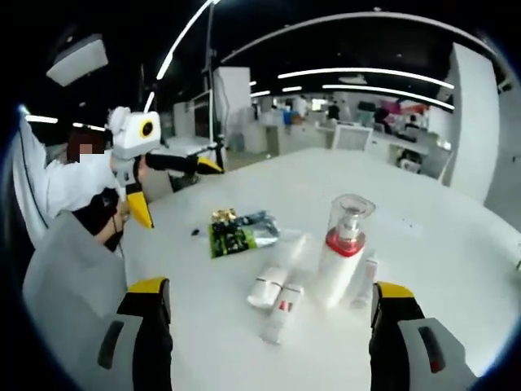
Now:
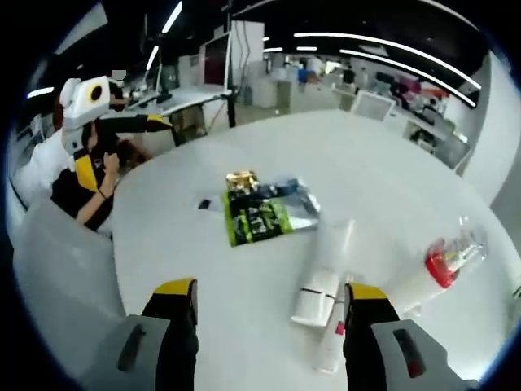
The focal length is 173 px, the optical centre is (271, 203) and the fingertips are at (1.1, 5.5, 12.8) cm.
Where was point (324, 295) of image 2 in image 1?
[269, 282]
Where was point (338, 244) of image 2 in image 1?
[288, 251]
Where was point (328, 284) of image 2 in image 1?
[276, 276]
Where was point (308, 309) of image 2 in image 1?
[258, 293]
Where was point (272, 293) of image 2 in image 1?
[237, 287]
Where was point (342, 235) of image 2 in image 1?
[293, 245]
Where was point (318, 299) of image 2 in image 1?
[264, 285]
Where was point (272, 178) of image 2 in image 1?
[247, 212]
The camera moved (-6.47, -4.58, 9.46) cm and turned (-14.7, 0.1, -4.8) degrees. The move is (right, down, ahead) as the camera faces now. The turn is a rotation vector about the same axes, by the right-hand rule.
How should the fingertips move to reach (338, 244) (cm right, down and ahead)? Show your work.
Match in image 1: (288, 251)
Lens distortion: too large to triangulate
Estimated depth ≈ 22.9 cm
Right of the camera ≈ 9.6 cm
Down from the camera ≈ 5.9 cm
Offset = (right, down, depth) - fingertips = (9.6, 5.9, 22.9) - (1.1, 5.5, 12.8) = (8.5, 0.4, 10.1) cm
Is that point where the fingertips would close? no
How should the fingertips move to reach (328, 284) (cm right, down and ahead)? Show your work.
Match in image 1: (276, 276)
Lens distortion: too large to triangulate
Estimated depth ≈ 17.1 cm
Right of the camera ≈ 6.4 cm
Down from the camera ≈ 9.1 cm
Offset = (right, down, depth) - fingertips = (6.4, 9.1, 17.1) - (1.1, 5.5, 12.8) = (5.3, 3.6, 4.3) cm
Is that point where the fingertips would close? no
